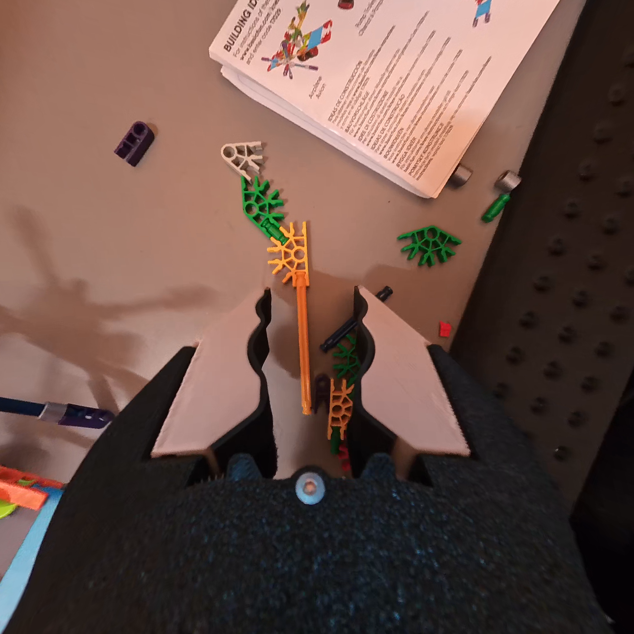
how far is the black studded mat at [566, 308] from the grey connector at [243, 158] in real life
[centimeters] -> 20.2 centimeters
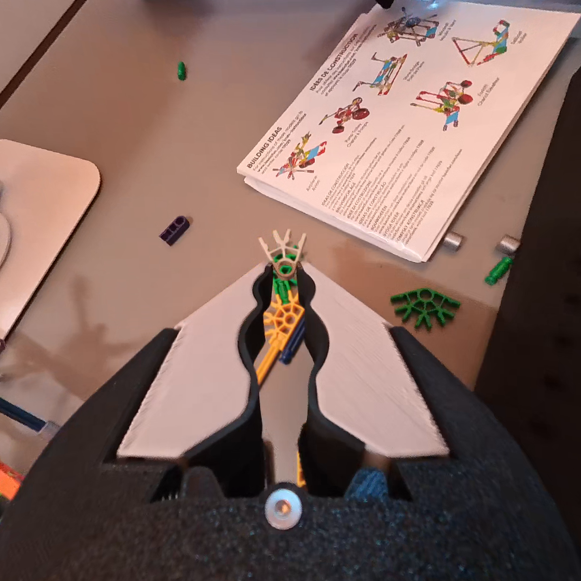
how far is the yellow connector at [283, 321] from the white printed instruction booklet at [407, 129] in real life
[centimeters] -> 14.8 centimeters
